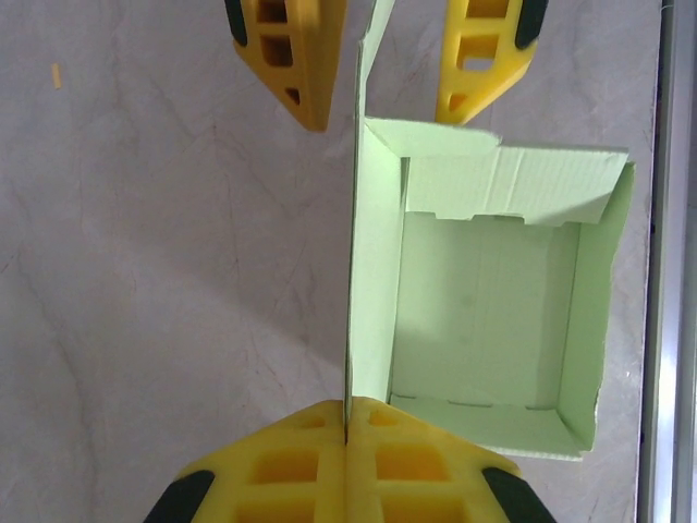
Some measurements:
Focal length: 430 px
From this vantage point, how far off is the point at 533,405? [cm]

24.3 cm

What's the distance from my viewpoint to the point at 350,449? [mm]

69 mm

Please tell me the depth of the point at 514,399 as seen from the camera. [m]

0.245 m

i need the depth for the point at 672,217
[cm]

24.5 cm

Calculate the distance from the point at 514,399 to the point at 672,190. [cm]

15.2 cm

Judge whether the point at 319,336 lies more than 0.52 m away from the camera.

Nope

